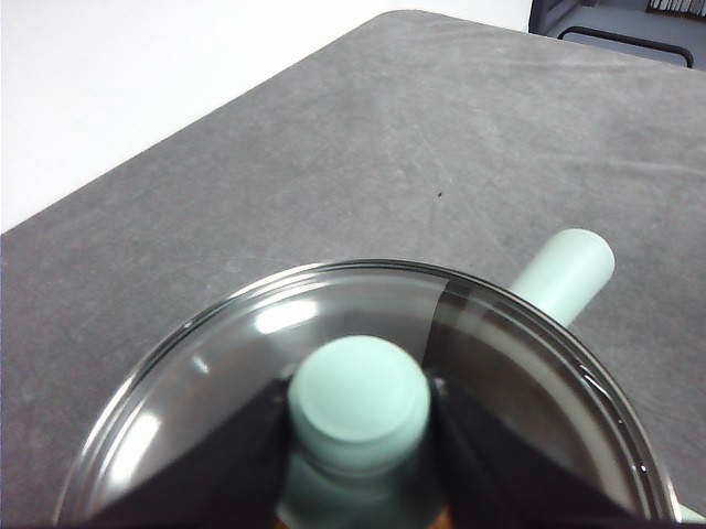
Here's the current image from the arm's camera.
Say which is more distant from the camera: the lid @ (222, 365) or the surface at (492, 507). the lid @ (222, 365)
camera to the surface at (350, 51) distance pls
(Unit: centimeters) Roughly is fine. 66 centimeters
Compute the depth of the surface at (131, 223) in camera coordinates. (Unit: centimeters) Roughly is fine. 43 centimeters
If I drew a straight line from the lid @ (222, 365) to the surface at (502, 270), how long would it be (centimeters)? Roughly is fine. 26 centimeters
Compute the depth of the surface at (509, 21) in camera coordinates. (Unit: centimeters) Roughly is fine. 117 centimeters
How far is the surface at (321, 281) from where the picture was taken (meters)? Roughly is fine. 0.19 meters
